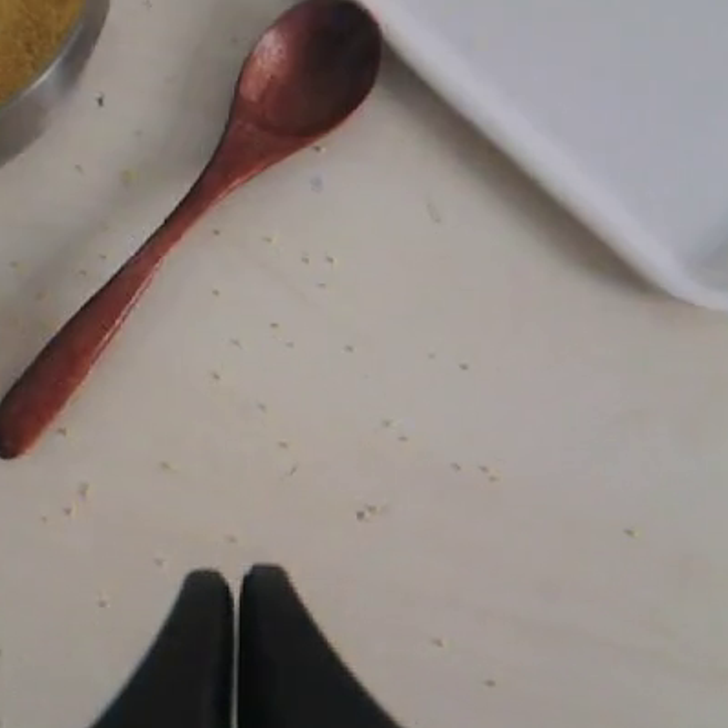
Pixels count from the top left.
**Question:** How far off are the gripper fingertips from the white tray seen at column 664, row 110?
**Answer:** approx. 25.8 centimetres

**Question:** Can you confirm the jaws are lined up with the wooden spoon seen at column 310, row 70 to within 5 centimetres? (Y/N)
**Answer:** N

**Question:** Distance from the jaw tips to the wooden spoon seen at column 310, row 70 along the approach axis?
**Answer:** approx. 21.1 centimetres

